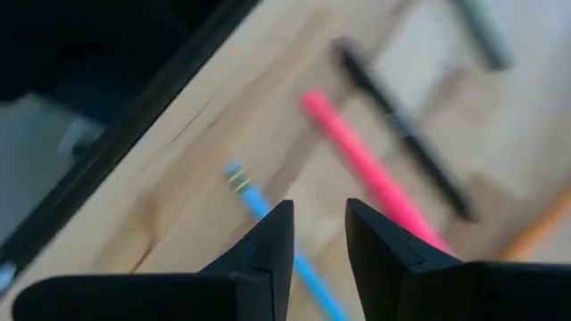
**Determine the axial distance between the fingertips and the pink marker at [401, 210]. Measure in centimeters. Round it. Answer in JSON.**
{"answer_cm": 5}

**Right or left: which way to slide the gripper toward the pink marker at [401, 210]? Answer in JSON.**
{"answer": "right"}

